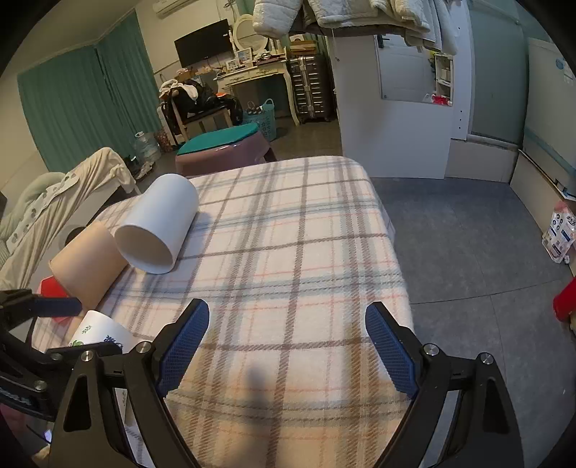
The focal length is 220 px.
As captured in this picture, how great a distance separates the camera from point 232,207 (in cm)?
26.4

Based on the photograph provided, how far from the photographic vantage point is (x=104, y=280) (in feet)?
0.613

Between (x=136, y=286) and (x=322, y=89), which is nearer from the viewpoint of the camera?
(x=136, y=286)

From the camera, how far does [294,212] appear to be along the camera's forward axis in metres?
0.231

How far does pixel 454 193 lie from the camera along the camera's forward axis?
945mm

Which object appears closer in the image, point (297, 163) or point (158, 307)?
point (158, 307)

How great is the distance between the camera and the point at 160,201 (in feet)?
0.638

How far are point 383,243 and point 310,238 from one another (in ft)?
0.216

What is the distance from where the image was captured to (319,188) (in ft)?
0.832

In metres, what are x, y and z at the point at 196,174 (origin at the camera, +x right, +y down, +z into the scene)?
(-0.299, -0.219, 0.658)

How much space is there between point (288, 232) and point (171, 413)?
189 millimetres

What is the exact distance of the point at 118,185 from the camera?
4.435ft

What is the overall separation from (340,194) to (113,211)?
18.33 inches

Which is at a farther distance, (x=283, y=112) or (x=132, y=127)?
(x=132, y=127)

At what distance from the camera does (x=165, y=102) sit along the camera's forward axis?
1344 millimetres

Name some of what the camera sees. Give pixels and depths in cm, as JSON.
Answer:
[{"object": "purple stool", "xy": [223, 148], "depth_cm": 60.3}]

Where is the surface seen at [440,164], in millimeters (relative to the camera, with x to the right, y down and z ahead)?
(858, -433, 979)

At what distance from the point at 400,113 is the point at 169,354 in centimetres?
117.0
